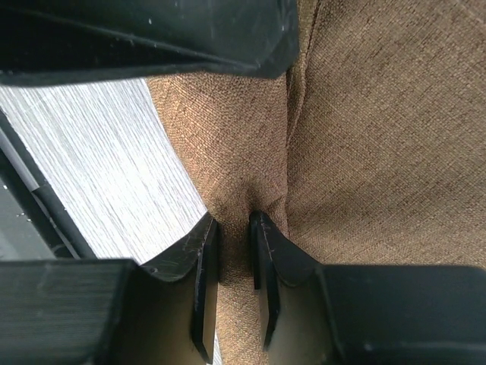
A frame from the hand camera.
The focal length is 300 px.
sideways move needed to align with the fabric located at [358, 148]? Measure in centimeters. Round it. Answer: Just about 5 centimeters to the right.
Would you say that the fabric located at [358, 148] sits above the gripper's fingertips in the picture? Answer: Yes.
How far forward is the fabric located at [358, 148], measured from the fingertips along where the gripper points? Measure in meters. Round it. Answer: 0.01 meters more.
